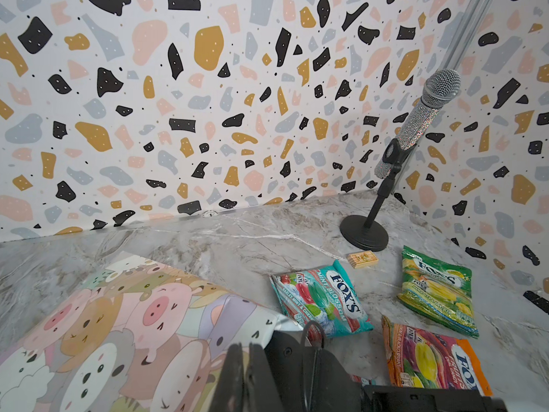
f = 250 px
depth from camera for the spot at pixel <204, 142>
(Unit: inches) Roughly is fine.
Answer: 21 in.
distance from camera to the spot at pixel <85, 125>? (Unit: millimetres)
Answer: I'd estimate 419 mm.
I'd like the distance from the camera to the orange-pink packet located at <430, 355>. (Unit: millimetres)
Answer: The orange-pink packet located at <430, 355> sits about 395 mm away.
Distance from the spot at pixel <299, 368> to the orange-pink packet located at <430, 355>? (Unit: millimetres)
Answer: They're about 355 mm apart.
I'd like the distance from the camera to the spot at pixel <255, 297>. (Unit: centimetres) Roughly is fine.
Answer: Depth: 45 cm.
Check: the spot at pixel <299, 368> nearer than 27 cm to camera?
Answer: Yes
